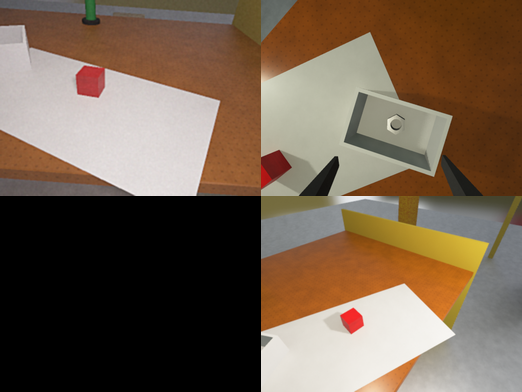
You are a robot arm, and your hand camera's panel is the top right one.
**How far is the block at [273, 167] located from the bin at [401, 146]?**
About 29.1 cm

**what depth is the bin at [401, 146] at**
About 33.6 cm

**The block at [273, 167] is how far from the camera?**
About 32.0 cm

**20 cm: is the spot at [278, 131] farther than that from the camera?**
Yes

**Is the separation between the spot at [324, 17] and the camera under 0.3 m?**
No

